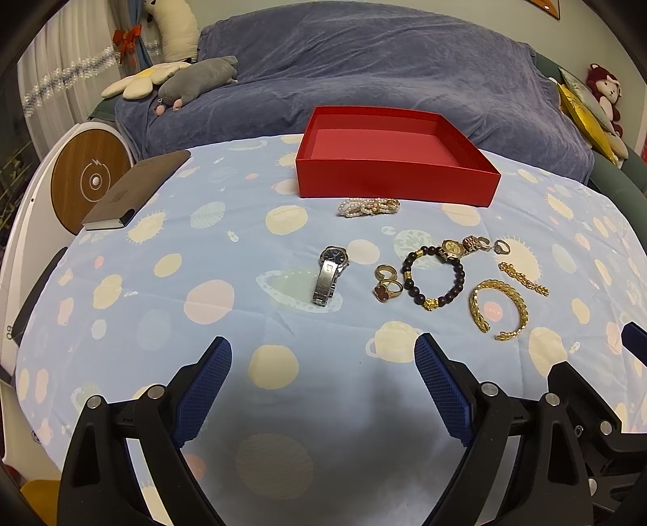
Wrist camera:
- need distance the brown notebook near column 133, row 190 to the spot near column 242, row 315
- 13.2 inches.
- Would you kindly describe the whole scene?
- A table with a light blue patterned cloth holds an open red box and several pieces of jewellery, along with a brown item near its left edge. Behind it is a sofa with a greyish-blue cover, with soft toys and cushions at its ends. Black gripper fingers with dark blue pads reach in from the bottom of the view.
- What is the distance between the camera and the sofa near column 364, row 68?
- 33.3 inches.
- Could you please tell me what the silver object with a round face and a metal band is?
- It is a wristwatch.
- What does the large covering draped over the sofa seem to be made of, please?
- It seems to be made of a soft, plush fabric.
